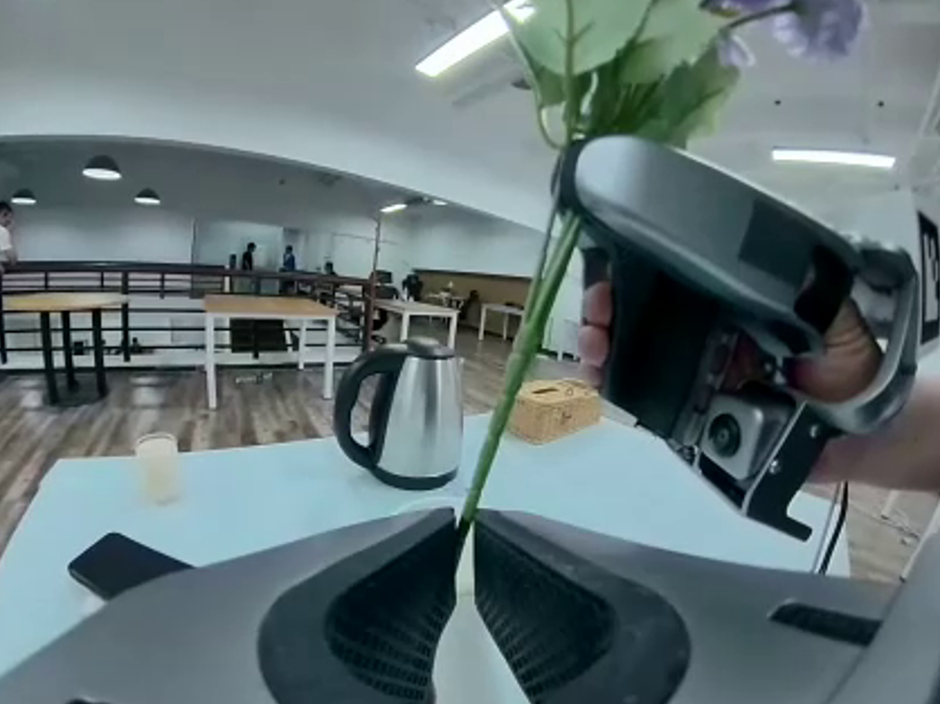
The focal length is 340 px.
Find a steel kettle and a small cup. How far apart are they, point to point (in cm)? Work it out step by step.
Steel kettle: at (410, 414), depth ~ 48.2 cm
Small cup: at (156, 464), depth ~ 32.8 cm
Offset in the image plane ~ 31.0 cm
Depth offset = 48.2 - 32.8 = 15.4 cm
Straight-line distance = sqrt(offset in the image plane**2 + depth offset**2) = sqrt(31.0**2 + 15.4**2) = 34.6 cm
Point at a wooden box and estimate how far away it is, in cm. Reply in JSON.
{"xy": [554, 410], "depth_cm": 70.3}
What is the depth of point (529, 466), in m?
0.600
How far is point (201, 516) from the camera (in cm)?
33.6
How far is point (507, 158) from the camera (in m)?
4.377
